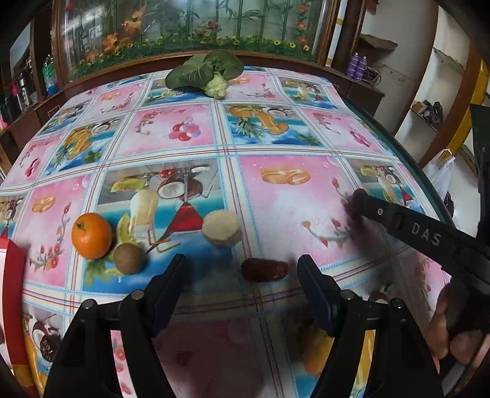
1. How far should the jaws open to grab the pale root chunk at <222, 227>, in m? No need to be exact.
Roughly 0.03 m.
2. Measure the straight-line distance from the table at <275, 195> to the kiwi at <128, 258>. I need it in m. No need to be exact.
About 0.13 m apart.
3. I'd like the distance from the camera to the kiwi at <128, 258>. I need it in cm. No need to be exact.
10 cm from the camera.
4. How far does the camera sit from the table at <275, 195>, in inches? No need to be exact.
I'd estimate 7 in.
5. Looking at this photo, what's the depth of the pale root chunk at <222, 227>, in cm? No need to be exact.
Roughly 12 cm from the viewpoint.
